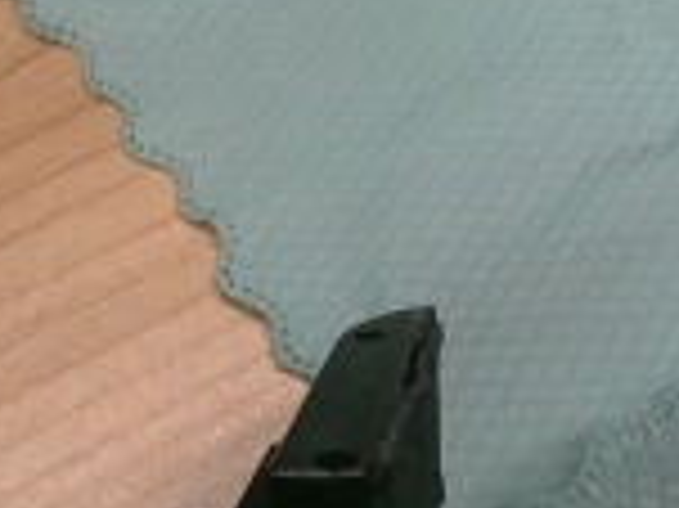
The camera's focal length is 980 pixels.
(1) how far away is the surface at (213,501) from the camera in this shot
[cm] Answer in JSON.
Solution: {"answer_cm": 12.4}
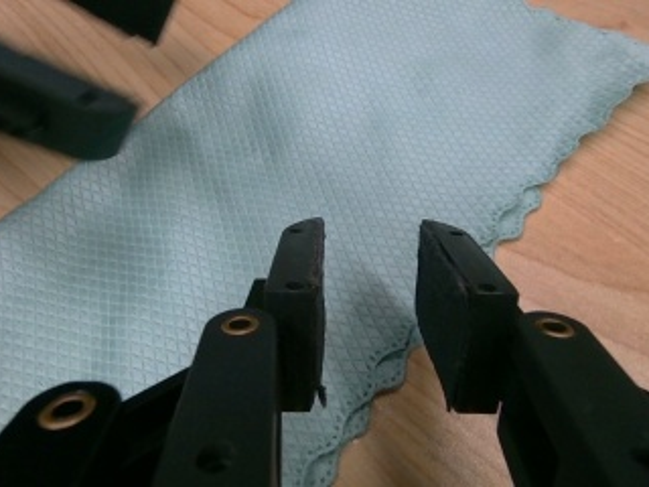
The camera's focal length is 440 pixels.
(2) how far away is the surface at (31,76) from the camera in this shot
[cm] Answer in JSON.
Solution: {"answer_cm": 9.6}
